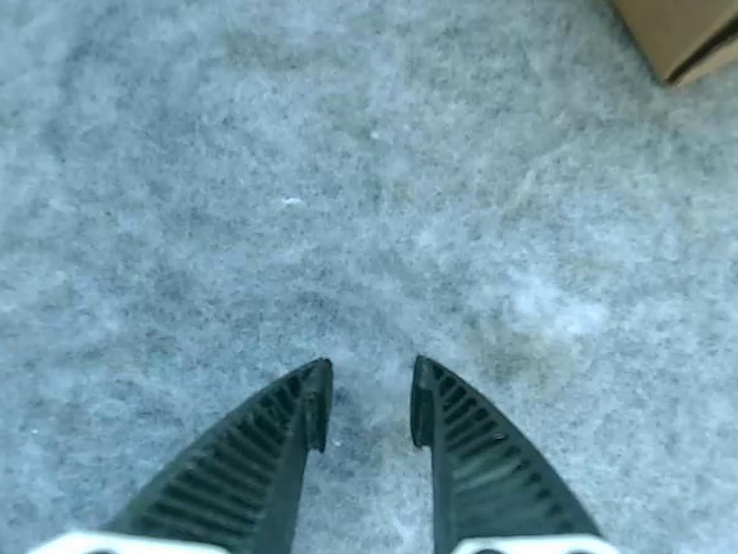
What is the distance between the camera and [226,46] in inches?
5.91

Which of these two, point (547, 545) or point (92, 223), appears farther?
point (92, 223)

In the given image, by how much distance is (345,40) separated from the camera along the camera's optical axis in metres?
0.150

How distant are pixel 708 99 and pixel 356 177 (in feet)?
0.309

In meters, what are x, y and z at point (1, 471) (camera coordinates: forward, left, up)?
(0.137, 0.089, -0.047)

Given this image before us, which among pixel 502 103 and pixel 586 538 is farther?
pixel 502 103

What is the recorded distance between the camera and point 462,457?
0.094m

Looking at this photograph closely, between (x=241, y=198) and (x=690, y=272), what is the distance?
11.6 cm

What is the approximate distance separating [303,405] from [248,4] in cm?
10.9

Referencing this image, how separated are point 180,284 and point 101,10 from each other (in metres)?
0.078

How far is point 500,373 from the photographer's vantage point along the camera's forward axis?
0.456 ft

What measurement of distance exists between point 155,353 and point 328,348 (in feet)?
0.139

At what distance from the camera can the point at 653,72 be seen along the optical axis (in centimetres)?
14.7

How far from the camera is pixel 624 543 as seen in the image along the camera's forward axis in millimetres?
134

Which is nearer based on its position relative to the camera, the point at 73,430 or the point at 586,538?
the point at 586,538

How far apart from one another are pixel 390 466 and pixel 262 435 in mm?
45

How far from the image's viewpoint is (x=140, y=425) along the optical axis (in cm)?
13.7

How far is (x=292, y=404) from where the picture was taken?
0.113 m

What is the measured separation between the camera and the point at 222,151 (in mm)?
146

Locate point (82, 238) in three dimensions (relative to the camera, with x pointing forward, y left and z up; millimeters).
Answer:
(144, 73, 10)

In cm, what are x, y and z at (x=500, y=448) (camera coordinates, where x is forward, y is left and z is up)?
(9.6, -2.3, -2.9)
